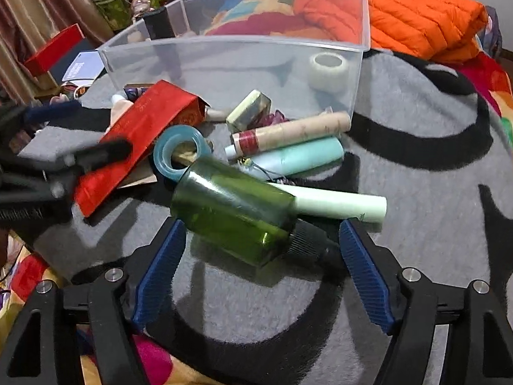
Q1. If the camera fired its flash, would the teal tape roll near column 179, row 134 catch more of that light than the green bottle near column 243, row 214?
A1. No.

Q2. With equal real widths, which would appear narrower in the image: the teal tape roll near column 179, row 134 or the green bottle near column 243, row 214?
A2. The teal tape roll.

